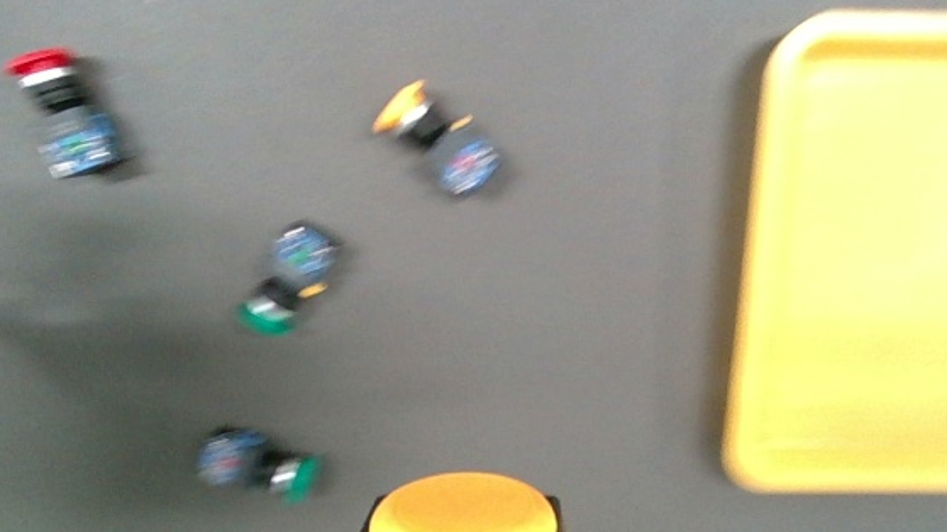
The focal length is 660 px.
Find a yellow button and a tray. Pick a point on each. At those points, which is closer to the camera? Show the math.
Yellow button: at (448, 529), depth ~ 12.8 cm
Tray: at (885, 351), depth ~ 49.5 cm
Depths: 12.8 < 49.5
Closer: yellow button
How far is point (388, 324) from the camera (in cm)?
49.3
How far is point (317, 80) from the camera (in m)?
0.45
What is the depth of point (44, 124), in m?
0.45
